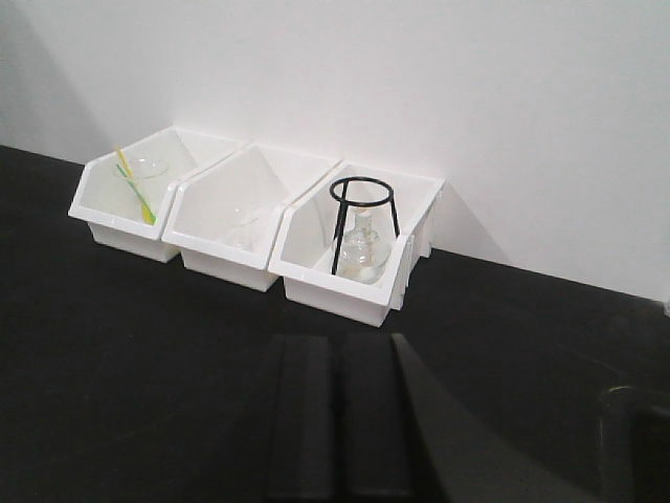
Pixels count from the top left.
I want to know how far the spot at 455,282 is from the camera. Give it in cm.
70.6 centimeters

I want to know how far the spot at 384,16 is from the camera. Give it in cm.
66.3 centimeters

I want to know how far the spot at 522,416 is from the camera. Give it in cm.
51.6 centimeters

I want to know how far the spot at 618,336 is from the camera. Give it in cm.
62.2 centimeters

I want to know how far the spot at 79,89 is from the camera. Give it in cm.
92.9 centimeters

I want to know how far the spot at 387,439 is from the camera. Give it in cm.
8.3 centimeters

